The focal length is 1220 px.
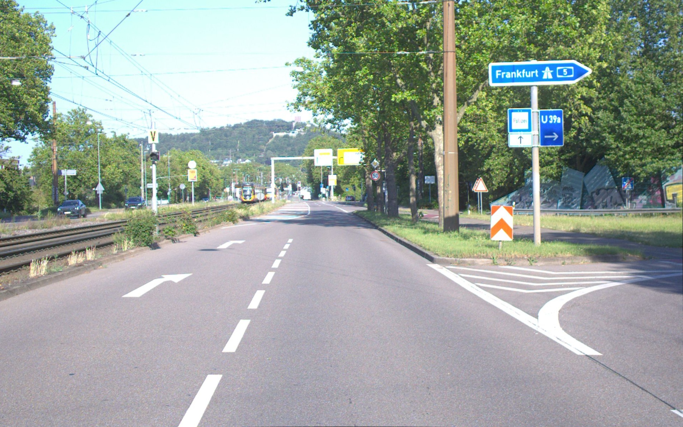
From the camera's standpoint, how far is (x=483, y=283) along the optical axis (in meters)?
21.6

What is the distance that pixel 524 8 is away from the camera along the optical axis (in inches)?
1663

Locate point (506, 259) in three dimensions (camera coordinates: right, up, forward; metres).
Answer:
(3.57, -1.07, 25.97)

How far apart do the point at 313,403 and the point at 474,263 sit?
1752 centimetres

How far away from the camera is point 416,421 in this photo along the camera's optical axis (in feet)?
27.5

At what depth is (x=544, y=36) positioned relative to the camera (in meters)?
47.1

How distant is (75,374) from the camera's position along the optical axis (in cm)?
1043

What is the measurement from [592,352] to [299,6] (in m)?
37.4

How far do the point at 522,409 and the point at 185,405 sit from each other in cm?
246

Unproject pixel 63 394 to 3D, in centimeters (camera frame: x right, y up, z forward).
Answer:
(-211, -141, 936)

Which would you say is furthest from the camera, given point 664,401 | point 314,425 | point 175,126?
point 175,126

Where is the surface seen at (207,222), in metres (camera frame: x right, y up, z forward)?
(-4.68, -0.46, 43.39)

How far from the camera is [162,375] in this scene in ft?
34.3

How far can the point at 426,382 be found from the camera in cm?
1010

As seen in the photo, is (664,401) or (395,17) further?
(395,17)

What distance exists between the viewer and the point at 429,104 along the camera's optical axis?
47771 mm

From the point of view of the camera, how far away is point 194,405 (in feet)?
29.2

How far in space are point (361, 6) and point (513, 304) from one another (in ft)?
97.8

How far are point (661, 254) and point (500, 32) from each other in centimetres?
1237

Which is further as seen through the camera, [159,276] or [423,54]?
[423,54]

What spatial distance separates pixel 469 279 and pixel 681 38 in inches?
2452

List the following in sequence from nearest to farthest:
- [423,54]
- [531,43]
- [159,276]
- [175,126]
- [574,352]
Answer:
1. [574,352]
2. [159,276]
3. [175,126]
4. [531,43]
5. [423,54]
